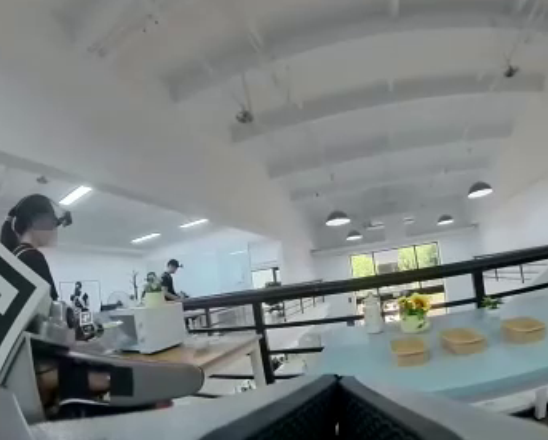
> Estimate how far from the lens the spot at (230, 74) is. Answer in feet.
It's roughly 9.2 feet from the lens.
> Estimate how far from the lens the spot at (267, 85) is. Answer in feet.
It's roughly 10.8 feet from the lens.
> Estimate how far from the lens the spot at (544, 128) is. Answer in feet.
It's roughly 8.1 feet from the lens.
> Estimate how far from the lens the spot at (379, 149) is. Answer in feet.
It's roughly 14.7 feet from the lens.
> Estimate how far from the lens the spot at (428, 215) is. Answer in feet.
It's roughly 18.9 feet from the lens.
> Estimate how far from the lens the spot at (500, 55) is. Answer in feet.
It's roughly 7.0 feet from the lens.
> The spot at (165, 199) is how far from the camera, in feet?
Close to 11.3 feet.
